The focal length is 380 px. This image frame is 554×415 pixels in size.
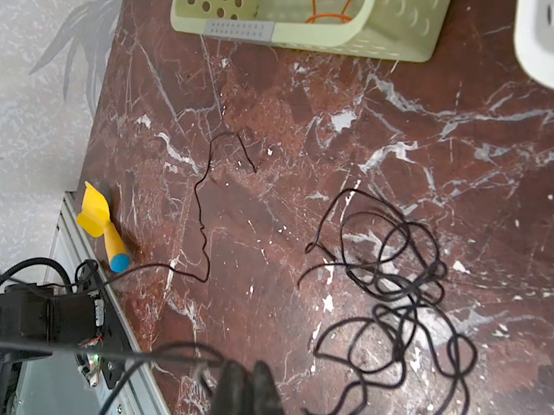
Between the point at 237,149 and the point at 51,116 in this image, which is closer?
the point at 237,149

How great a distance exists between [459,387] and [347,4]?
241 mm

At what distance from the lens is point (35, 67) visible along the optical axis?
2.114 ft

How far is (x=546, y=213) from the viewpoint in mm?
201

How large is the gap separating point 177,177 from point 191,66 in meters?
0.13

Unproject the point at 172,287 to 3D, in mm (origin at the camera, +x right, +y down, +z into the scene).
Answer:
(-121, 84, 446)

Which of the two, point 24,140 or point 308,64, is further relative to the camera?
point 24,140

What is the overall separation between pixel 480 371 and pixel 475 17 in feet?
0.59

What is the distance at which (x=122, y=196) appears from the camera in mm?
564

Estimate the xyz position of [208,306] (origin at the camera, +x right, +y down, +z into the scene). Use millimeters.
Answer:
(-71, 91, 394)

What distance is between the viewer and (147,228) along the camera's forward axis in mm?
499

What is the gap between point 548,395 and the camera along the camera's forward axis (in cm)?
20.1

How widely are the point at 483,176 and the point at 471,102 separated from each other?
0.04 m

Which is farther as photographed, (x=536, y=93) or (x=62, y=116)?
(x=62, y=116)

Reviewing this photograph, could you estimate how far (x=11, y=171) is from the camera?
0.70 metres

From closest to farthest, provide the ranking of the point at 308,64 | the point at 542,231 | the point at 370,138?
the point at 542,231
the point at 370,138
the point at 308,64

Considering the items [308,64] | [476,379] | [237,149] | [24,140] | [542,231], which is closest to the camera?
[542,231]

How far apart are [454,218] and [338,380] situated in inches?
5.12

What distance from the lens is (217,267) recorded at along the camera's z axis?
388mm

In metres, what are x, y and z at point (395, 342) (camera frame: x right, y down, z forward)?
(0.070, 0.075, 0.255)

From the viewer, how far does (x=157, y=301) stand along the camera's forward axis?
1.537 feet

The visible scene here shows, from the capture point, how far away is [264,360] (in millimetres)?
335

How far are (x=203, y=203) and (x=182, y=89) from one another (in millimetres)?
147
